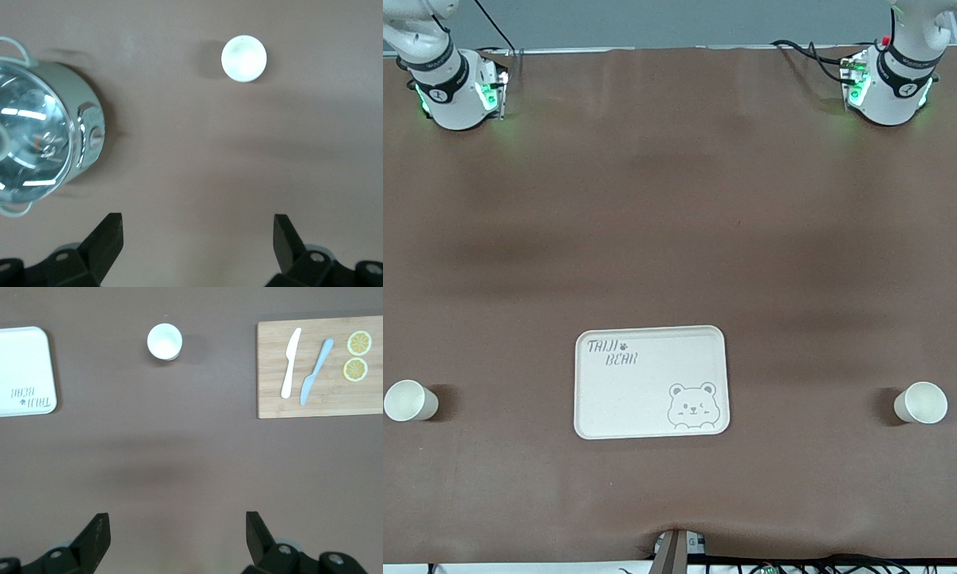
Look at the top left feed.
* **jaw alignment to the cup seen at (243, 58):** 6.4 cm to the right, 16.5 cm up
